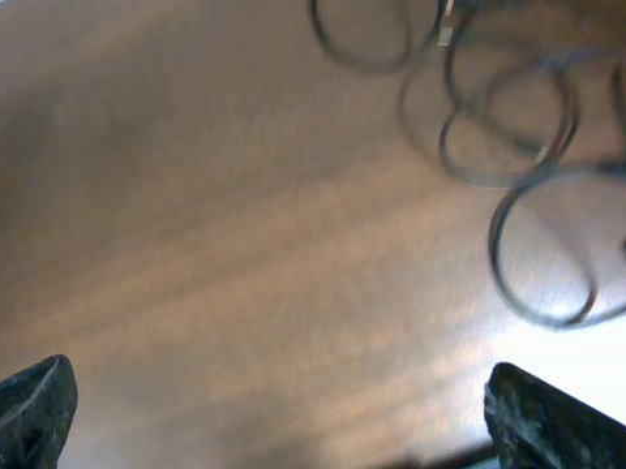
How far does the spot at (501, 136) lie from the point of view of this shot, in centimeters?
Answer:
45.8 centimetres
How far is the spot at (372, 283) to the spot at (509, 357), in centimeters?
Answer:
15.3 centimetres
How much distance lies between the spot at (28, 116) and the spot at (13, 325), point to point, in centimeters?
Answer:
26.9 centimetres
